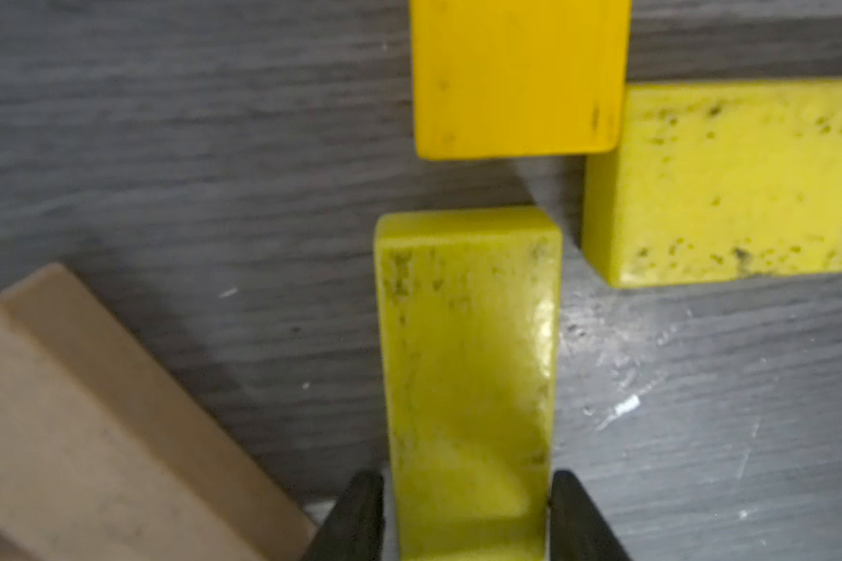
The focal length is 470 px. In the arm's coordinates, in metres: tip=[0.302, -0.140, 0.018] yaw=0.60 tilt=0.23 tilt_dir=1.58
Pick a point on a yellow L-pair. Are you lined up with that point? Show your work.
Yellow L-pair: at (745, 179)
Where the gripper would land: (454, 502)
Offset right in the image ≈ 0.043 m
Offset up in the image ≈ 0.063 m
Image right, in the arm's axes = (cos(yaw), sin(yaw)) = (cos(0.60), sin(0.60)) = (0.825, 0.565)
Image up, in the arm's axes = (-sin(yaw), cos(yaw)) = (-0.565, 0.825)
Move = offset right × image right + offset up × image up = 0.043 × (0.825, 0.565) + 0.063 × (-0.565, 0.825) = (0.000, 0.076) m
Target = tip + move = (0.302, -0.140) + (0.000, 0.076) = (0.302, -0.064) m
Length of the move = √(0.000² + 0.076²) = 0.076 m
Lined up (within 0.02 m)? 0.076 ≥ 0.02, so no
